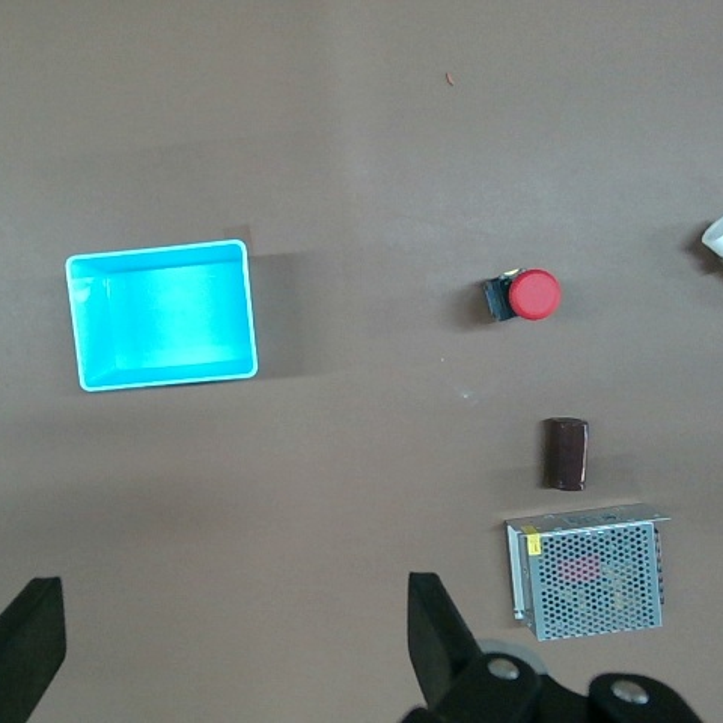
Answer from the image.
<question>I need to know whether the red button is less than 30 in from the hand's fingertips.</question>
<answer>Yes.</answer>
